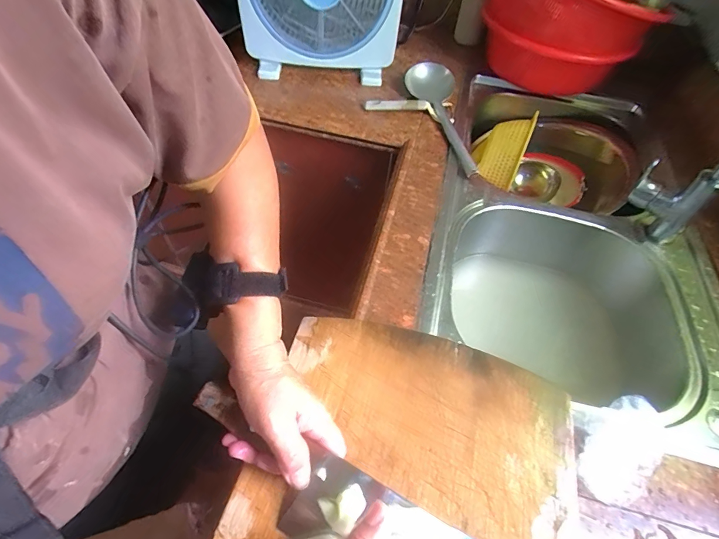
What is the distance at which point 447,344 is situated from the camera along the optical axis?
0.411m

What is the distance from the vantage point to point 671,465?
1.252 ft

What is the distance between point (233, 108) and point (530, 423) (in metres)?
0.392

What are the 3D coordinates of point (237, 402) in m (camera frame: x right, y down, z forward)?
(-0.103, 0.113, 0.318)

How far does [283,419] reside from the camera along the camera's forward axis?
0.292 meters

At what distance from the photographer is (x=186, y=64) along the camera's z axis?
23.2cm

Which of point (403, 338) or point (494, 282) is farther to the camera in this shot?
point (494, 282)

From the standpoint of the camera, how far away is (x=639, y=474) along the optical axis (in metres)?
0.370

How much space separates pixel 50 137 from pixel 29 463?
20.6 cm

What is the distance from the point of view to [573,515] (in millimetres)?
335

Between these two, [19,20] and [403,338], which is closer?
[19,20]

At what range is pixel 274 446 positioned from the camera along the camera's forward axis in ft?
0.941

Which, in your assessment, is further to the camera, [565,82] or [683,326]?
[565,82]

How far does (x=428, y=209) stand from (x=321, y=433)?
0.381m

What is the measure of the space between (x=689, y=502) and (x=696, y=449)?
0.059 m

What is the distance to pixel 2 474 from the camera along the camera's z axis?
0.228m

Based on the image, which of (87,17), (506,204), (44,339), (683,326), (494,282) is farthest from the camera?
(494,282)

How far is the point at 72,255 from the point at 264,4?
2.274ft

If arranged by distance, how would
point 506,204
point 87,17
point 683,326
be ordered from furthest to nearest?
point 506,204
point 683,326
point 87,17

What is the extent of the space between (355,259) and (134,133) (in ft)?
2.089

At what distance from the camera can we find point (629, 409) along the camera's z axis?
0.380 metres

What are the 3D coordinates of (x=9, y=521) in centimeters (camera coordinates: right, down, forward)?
(-22.0, 15.8, 23.7)

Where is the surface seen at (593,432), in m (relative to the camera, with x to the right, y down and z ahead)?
(0.236, 0.165, 0.379)
